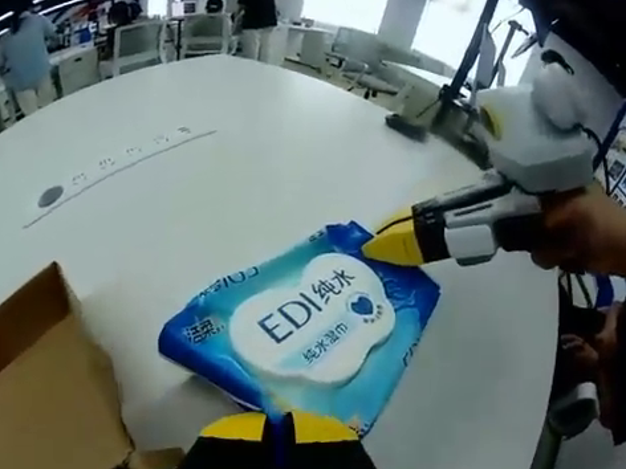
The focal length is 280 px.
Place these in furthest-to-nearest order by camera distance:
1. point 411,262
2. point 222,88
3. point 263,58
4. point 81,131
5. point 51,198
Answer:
point 263,58, point 222,88, point 81,131, point 51,198, point 411,262

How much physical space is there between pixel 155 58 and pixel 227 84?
2025 millimetres

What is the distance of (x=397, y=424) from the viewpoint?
15.8 centimetres

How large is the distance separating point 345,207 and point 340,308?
0.529 feet

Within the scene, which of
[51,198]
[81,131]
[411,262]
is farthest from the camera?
[81,131]

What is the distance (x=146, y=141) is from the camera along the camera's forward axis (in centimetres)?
33.4

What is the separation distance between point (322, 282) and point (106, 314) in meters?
0.164

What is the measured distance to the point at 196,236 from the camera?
233 mm

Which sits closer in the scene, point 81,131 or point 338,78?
point 81,131

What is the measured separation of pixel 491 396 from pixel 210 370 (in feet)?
0.794

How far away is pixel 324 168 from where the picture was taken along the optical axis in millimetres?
352

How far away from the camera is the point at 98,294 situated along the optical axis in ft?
0.560

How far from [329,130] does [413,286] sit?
33.5 centimetres

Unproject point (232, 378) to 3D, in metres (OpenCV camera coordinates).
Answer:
(-0.035, 0.064, 0.109)

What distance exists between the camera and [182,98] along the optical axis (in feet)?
1.516

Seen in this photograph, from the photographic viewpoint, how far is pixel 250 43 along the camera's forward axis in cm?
258.3

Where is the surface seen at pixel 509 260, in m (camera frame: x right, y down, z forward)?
(0.291, 0.023, 0.337)

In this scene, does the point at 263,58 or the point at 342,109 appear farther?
the point at 263,58

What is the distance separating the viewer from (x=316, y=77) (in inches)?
133.03

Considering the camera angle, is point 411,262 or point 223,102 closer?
point 411,262

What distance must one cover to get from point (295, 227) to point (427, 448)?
0.224 meters

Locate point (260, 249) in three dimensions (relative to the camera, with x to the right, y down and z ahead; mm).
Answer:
(-45, 13, 238)

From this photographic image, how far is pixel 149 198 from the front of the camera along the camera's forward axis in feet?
0.837
